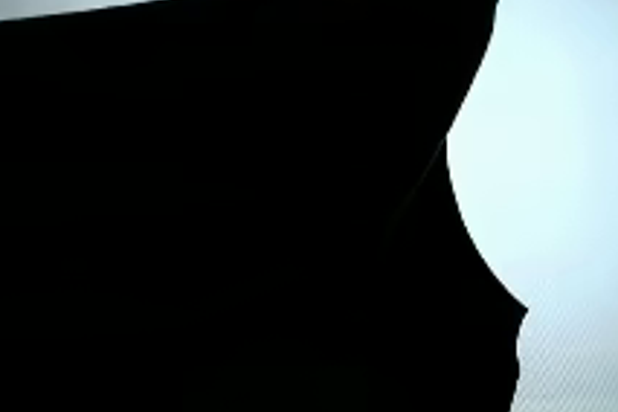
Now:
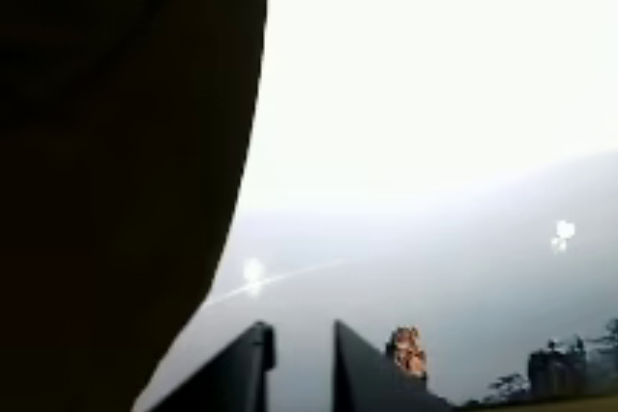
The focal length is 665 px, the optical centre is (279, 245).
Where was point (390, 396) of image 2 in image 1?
on the gripper
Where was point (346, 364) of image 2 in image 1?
on the gripper
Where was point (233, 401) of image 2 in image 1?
on the gripper
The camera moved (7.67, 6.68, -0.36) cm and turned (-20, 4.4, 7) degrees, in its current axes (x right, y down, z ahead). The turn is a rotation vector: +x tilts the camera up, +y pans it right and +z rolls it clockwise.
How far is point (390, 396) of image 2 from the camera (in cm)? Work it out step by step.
In image 1: it moves with the camera, so can't triangulate
Depth by eye ≈ 14.2 cm
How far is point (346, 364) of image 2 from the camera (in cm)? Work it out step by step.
In image 1: it moves with the camera, so can't triangulate
Depth by eye ≈ 16.4 cm
